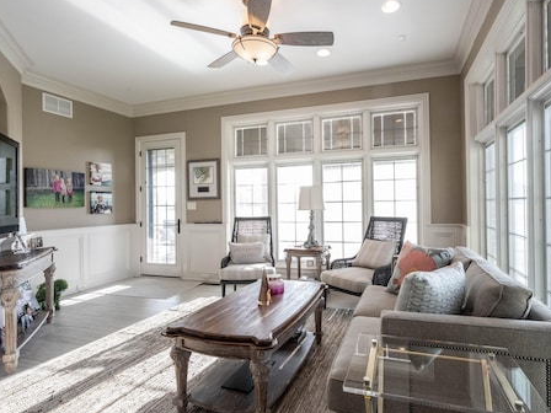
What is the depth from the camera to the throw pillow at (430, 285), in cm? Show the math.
Edges: (398, 290), (465, 290)
True size across the view ~ 34.4 cm
Size in the image = 465 - 398 = 67 px
Focal length ~ 320 px
Distance = focal length * true size / size in the image = 320 * 34.4 / 67 = 164.3 cm
